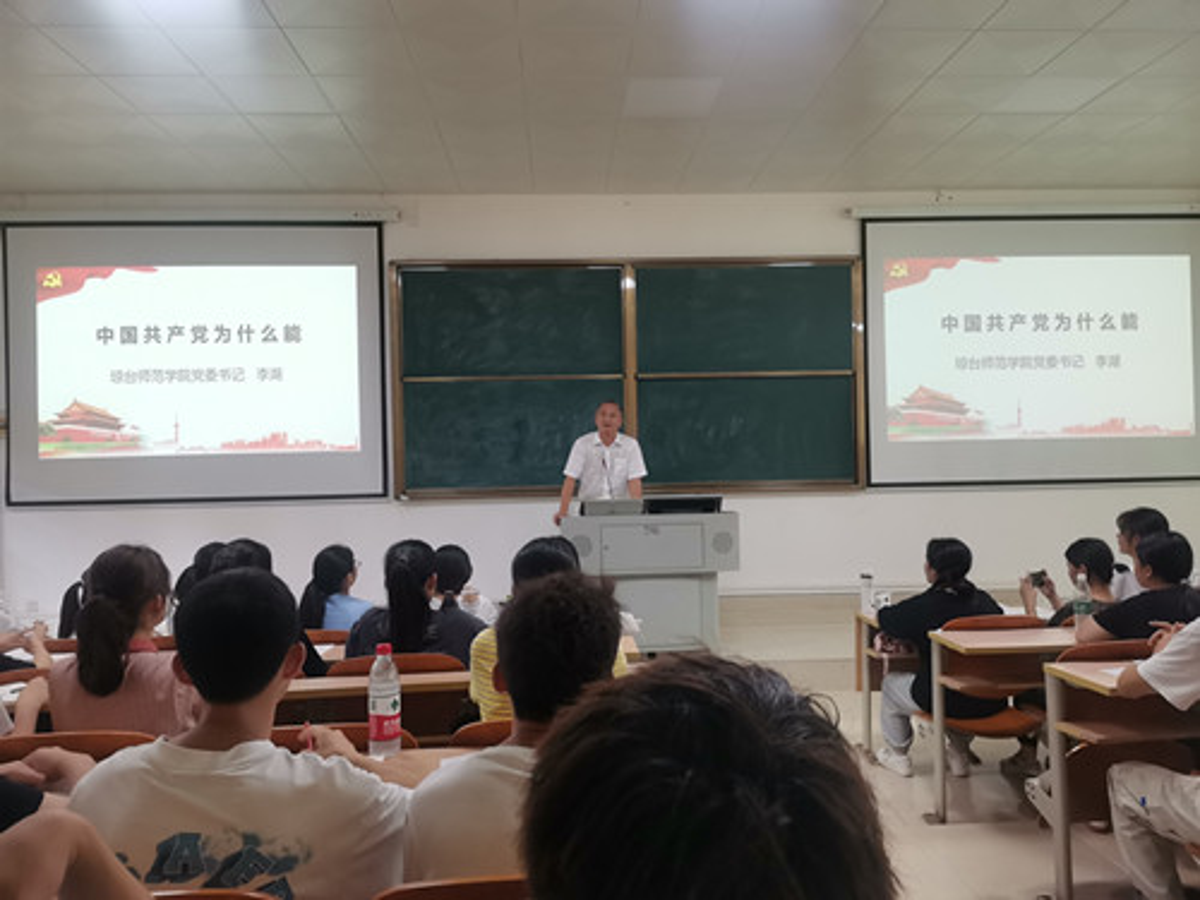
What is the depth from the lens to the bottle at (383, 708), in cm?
180.0
